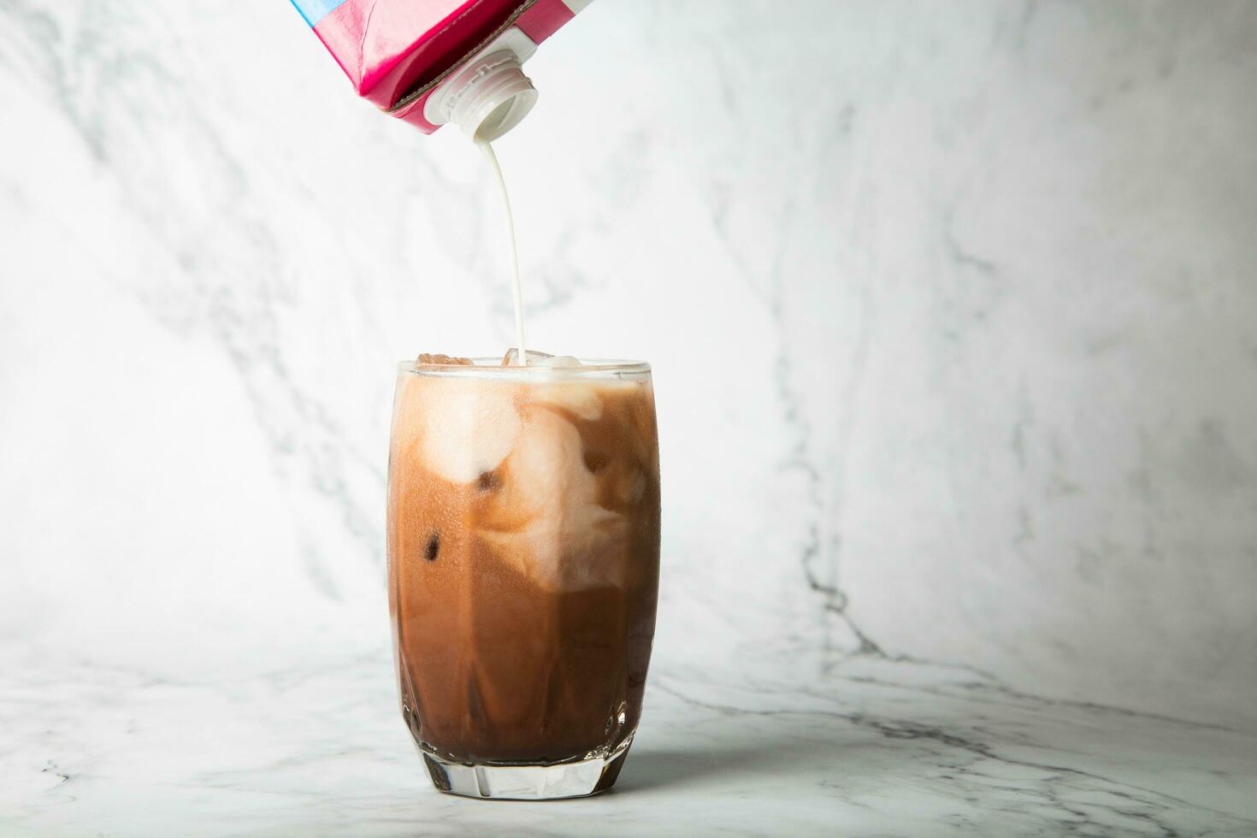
How long is the glass base, as best you can tell? (Unit: centimetres) Roughly is fine. Answer: 6 centimeters
How long is the glass rim, as best you can tell? (Unit: centimetres) Roughly is fine. Answer: 8 centimeters
How long is the iced cacao drink, as best you can tell? (Unit: centimetres) Roughly is fine. Answer: 13 centimeters
I need the width of the iced cacao drink. (Unit: centimetres) Roughly is fine. Answer: 8 centimeters
So how far away from us is the glass rim in this picture? (Unit: centimetres) Roughly is fine. Answer: 69 centimeters
